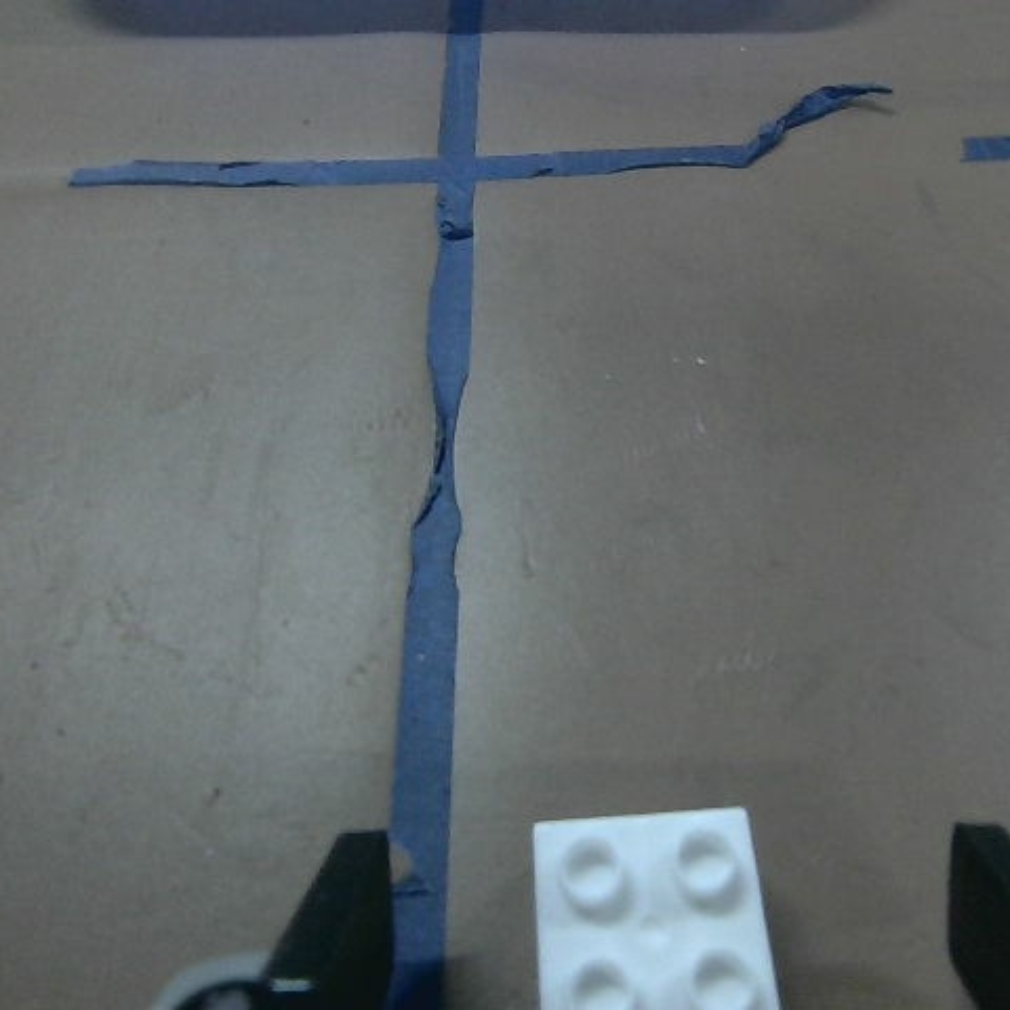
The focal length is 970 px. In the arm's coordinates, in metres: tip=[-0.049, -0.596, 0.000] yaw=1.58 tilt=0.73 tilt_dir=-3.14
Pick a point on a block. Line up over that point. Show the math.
Block: at (653, 924)
Going straight down, the gripper lands at: (667, 863)
Offset right in the picture ~ -0.004 m
Offset up in the picture ~ -0.014 m
Picture right, in the arm's axes = (cos(yaw), sin(yaw)) = (cos(1.58), sin(1.58)) = (-0.009, 1.000)
Picture up, in the arm's axes = (-sin(yaw), cos(yaw)) = (-1.000, -0.009)
Move = offset right * picture right + offset up * picture up = -0.004 * (-0.009, 1.000) + (-0.014) * (-1.000, -0.009) = (0.014, -0.004) m
Goal = tip + move = (-0.049, -0.596) + (0.014, -0.004) = (-0.035, -0.600) m
Distance to move = sqrt(0.014**2 + (-0.004)**2) = 0.015 m
Already lined up (within 0.02 m)? 0.015 < 0.02, so yes
